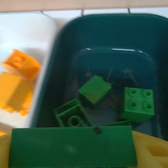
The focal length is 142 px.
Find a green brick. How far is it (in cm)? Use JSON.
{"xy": [71, 146], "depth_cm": 6.6}
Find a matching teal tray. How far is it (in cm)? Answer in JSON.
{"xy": [114, 29], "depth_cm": 21.8}
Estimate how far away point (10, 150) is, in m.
0.071
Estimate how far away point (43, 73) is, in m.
0.171
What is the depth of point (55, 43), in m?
0.193
